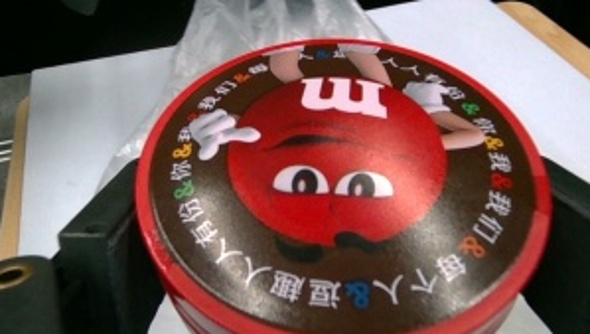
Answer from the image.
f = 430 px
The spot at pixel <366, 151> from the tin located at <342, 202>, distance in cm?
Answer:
1.2
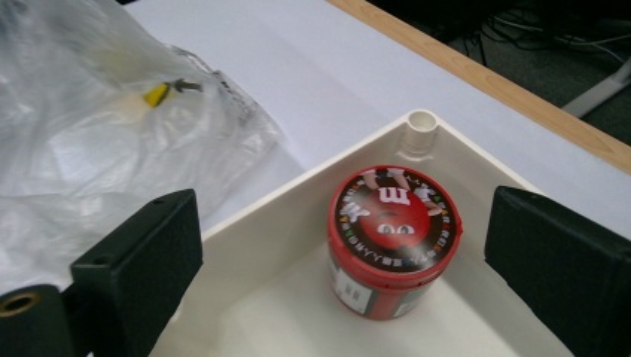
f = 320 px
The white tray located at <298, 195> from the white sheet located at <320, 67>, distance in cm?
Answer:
22.3
